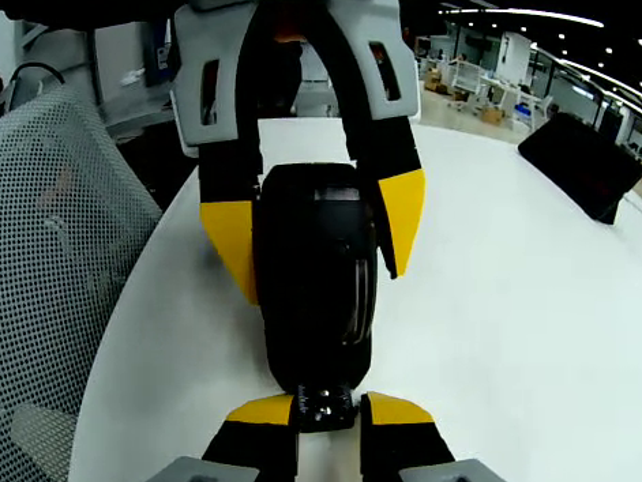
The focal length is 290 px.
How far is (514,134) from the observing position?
2852 millimetres

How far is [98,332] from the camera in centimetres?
17.3

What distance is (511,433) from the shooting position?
102mm

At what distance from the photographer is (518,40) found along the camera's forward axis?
3.22 meters

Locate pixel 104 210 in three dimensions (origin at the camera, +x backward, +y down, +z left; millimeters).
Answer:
(-201, -29, 190)

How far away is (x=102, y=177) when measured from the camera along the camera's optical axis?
202 mm

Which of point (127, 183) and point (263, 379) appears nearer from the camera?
point (263, 379)

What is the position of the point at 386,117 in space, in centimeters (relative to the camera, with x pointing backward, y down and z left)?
(-10.3, -4.8, -2.5)

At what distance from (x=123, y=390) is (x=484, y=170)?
0.41m

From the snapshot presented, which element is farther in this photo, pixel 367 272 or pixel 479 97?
pixel 479 97

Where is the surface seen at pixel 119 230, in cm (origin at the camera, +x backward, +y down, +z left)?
(-21.6, -1.1, 18.2)

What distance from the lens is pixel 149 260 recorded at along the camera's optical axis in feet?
0.62

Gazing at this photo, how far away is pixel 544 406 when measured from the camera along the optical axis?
109 millimetres

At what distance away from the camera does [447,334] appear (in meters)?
0.15

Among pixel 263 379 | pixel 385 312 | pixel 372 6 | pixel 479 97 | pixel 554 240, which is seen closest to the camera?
pixel 372 6

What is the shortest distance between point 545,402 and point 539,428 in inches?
0.72

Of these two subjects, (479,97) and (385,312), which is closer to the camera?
(385,312)

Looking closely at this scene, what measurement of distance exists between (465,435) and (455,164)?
12.01 inches

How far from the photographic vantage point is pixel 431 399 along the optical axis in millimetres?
123

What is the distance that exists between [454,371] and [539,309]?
93 mm

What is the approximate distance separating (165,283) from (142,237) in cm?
9.9

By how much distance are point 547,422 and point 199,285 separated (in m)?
0.23

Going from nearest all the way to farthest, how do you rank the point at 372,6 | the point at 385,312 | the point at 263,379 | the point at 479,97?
the point at 372,6 < the point at 263,379 < the point at 385,312 < the point at 479,97
